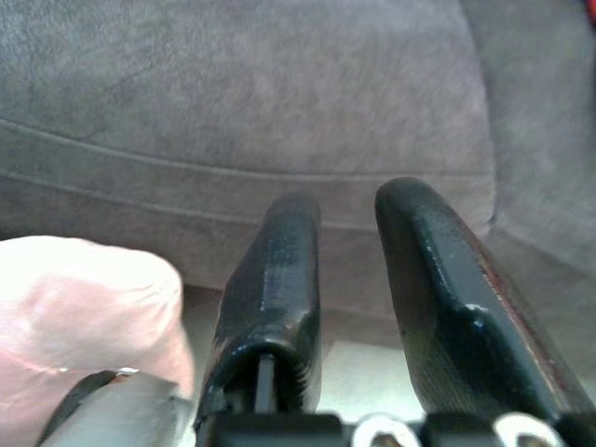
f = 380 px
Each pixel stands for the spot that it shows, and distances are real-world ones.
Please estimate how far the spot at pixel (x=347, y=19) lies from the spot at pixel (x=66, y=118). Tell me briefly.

Approximately 21.6 centimeters.

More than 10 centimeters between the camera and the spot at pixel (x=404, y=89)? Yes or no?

yes

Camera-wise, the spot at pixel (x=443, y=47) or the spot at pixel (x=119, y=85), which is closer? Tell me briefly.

The spot at pixel (x=119, y=85), I think.

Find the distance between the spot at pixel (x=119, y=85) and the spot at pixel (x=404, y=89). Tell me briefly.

Just about 19.7 centimeters.

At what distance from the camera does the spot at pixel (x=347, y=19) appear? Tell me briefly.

Around 29.5 centimeters.

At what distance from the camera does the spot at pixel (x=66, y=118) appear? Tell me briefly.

That's 24.3 centimeters.

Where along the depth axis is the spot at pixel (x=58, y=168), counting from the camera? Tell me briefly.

About 25.8 centimeters.

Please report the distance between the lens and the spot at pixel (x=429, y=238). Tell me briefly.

Depth: 6.7 centimeters.

